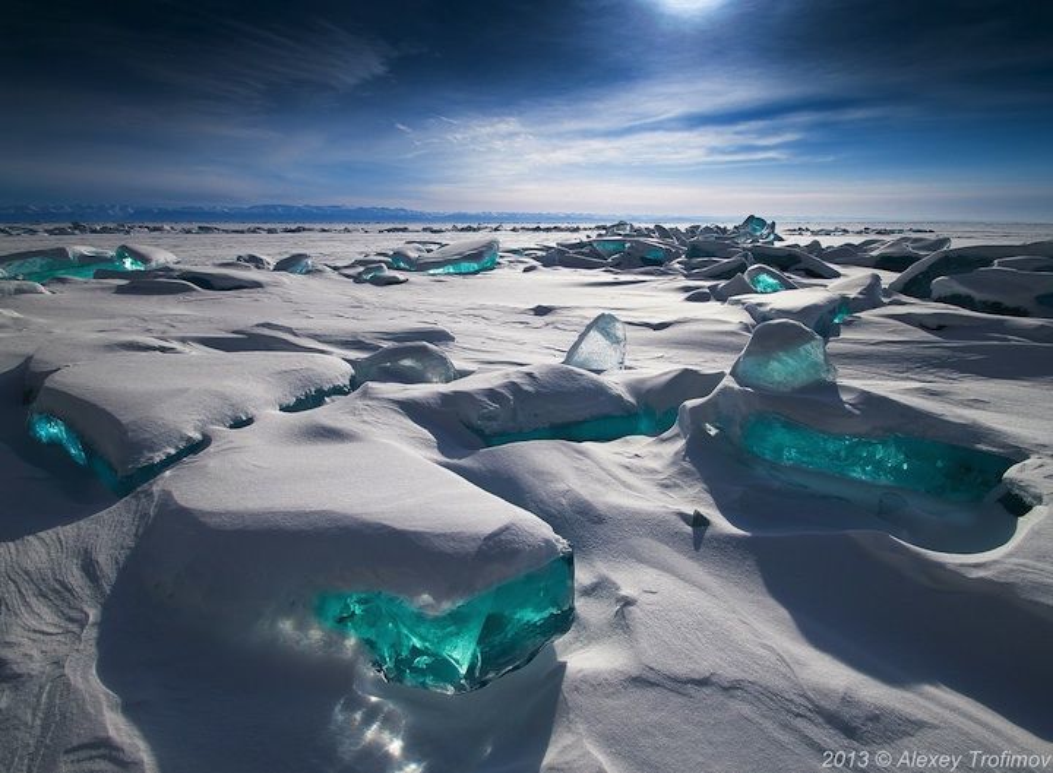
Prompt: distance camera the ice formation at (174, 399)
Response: About 2.13 m.

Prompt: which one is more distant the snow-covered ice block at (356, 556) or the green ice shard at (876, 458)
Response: The green ice shard.

